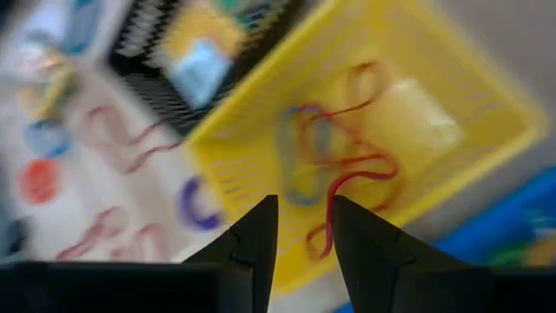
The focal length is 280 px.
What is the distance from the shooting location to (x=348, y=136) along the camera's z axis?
0.193 metres

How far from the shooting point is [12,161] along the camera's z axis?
0.373m

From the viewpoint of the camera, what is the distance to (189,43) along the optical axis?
0.744 ft

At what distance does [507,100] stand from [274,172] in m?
0.144

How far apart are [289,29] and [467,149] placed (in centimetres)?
14.8

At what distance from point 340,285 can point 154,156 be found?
0.202 meters

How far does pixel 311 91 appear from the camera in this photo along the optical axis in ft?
0.656

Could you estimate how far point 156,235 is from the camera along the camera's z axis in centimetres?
26.9

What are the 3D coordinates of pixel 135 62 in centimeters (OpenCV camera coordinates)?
(-12.0, -8.0, 23.6)

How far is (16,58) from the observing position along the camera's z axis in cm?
37.4

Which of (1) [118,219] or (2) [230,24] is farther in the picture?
(1) [118,219]

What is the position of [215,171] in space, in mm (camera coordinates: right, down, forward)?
(-41, 9, 180)

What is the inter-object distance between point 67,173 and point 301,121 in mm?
293

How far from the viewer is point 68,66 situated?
32.9cm

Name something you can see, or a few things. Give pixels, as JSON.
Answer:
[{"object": "thin red rubber band", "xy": [331, 202]}]

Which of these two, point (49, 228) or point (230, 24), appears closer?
point (230, 24)

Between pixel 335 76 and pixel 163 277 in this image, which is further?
pixel 335 76

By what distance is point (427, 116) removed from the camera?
0.175 meters
